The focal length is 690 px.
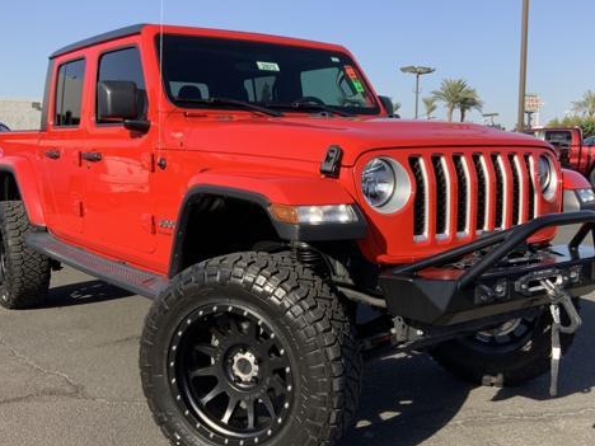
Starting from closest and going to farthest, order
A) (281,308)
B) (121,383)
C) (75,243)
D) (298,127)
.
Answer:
(281,308), (298,127), (121,383), (75,243)

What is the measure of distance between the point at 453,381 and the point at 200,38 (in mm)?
2538

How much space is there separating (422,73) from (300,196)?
57.2 ft

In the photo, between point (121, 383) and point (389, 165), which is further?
point (121, 383)

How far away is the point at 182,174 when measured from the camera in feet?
11.4

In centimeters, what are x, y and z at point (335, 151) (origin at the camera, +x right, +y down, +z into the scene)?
(15, -28, 278)

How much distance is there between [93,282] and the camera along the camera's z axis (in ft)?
22.1

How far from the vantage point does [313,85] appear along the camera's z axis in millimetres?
4375

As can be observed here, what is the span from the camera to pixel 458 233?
304cm

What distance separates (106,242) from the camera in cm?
427

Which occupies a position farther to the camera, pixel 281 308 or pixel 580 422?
pixel 580 422

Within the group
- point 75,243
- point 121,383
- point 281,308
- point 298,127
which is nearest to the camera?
point 281,308

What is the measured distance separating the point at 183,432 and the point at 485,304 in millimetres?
1365

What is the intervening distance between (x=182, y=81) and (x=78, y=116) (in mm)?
1198

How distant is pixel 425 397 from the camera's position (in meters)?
3.86

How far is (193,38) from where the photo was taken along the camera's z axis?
4.11 meters

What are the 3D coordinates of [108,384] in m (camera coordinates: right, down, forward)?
(-1.09, 0.93, 3.96)

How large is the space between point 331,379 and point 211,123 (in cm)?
153

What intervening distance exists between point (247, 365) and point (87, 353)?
2008 millimetres

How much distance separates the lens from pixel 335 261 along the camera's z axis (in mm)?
2972

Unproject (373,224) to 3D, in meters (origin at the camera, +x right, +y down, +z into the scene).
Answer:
(0.31, 0.01, 2.81)

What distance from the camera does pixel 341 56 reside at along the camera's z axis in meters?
4.73

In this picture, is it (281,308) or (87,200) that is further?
(87,200)
